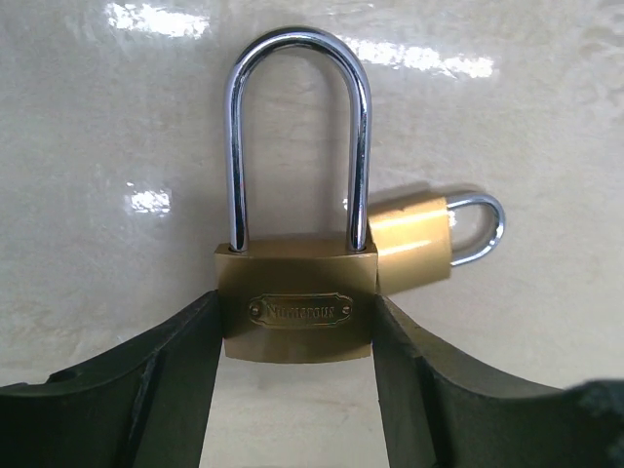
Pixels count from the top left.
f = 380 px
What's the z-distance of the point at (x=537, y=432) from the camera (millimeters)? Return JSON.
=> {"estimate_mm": 42}
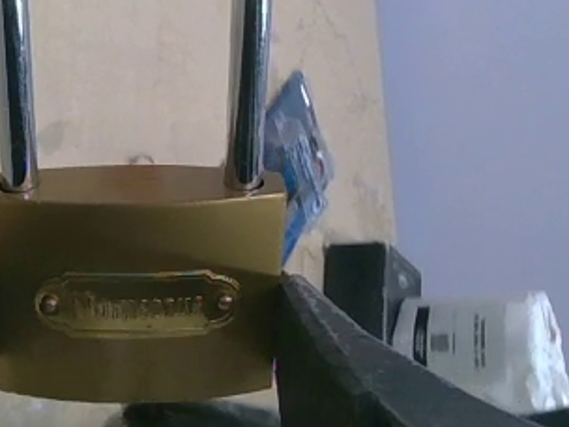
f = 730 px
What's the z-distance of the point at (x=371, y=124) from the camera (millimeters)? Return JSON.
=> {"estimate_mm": 782}
